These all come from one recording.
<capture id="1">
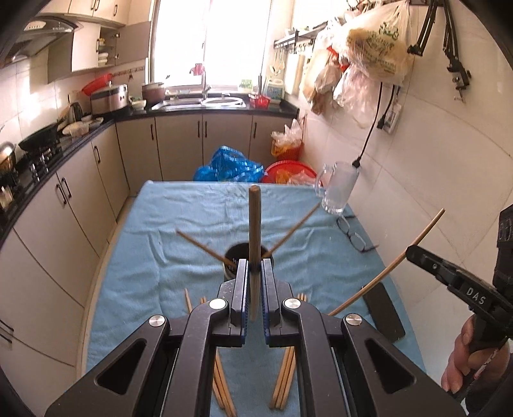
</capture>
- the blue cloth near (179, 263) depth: 0.39 metres
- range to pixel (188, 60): 1.39 metres
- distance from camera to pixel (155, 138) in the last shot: 1.30 metres
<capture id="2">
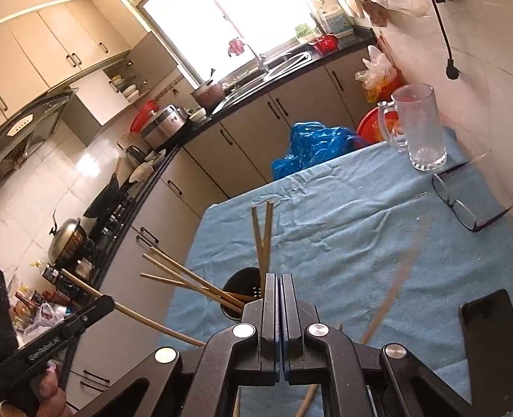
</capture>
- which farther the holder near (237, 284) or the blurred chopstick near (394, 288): the holder
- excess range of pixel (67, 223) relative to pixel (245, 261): 0.53 metres
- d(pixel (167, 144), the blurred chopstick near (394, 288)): 1.69 metres
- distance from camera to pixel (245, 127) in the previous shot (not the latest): 1.37 metres
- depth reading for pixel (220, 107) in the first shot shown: 1.28 metres
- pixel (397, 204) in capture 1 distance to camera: 0.54 metres
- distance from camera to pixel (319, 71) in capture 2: 1.19 metres
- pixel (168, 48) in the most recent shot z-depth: 1.66 metres
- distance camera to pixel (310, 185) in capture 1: 1.00 metres
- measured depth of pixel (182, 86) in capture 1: 1.56 metres
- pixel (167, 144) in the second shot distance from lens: 1.64 metres
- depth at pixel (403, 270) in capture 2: 0.30 metres
